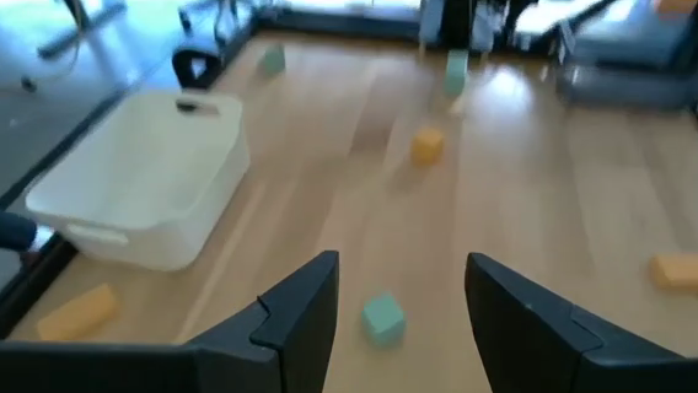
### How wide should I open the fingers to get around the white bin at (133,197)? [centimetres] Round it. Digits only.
17

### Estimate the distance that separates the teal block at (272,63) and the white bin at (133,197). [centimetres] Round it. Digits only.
32

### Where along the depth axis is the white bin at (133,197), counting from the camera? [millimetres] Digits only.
466

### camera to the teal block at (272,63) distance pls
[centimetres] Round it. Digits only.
66

